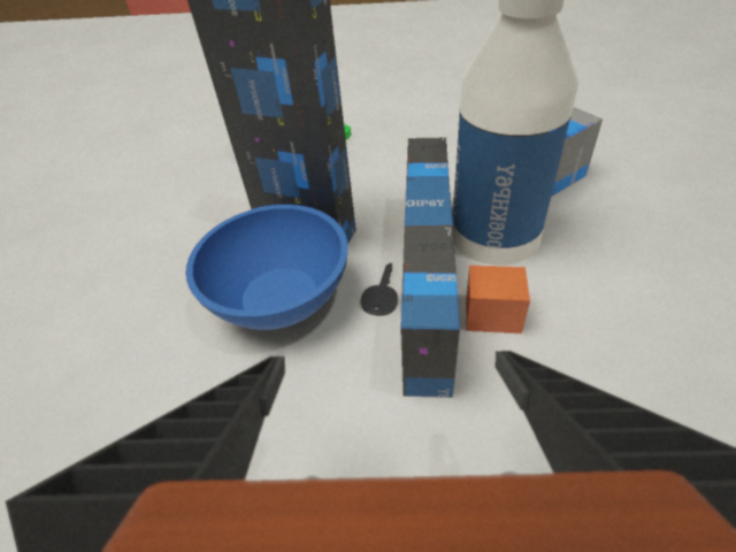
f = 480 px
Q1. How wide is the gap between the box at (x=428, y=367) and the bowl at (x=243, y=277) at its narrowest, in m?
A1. 0.03 m

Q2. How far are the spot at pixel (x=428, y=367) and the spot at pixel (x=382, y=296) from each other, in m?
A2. 0.08 m

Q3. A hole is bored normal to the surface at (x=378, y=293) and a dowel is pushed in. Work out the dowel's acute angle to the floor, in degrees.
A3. 90 deg

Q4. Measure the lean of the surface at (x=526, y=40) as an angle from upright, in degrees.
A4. 29 deg

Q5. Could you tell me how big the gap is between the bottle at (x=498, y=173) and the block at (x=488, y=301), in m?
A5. 0.03 m

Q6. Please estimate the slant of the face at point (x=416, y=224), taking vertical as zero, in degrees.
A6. 90 deg

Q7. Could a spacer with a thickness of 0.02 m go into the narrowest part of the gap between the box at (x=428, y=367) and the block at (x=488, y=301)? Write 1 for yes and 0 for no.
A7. 0

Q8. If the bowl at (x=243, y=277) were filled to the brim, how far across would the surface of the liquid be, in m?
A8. 0.09 m

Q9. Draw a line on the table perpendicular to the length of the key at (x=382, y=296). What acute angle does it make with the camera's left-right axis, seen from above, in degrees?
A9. 10 deg

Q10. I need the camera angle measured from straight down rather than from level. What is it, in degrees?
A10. 45 deg

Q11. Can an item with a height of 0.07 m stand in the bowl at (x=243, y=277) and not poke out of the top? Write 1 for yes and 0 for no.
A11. 0

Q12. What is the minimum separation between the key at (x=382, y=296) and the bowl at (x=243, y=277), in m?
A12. 0.02 m

